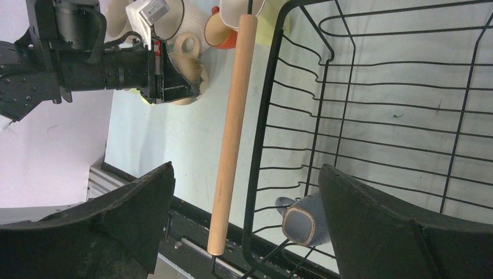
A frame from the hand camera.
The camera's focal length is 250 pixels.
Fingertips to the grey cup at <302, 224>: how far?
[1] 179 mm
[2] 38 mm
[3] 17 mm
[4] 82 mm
1
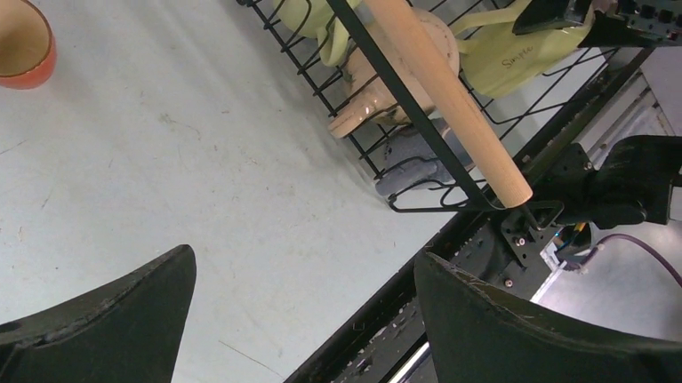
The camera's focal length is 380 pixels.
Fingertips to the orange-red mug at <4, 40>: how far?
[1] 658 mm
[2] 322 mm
2
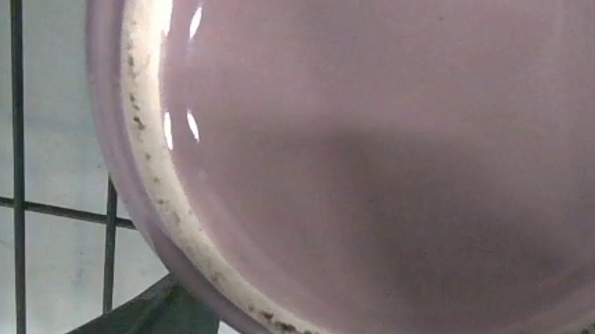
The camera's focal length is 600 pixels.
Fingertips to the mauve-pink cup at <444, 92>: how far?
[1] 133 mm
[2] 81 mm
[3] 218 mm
2
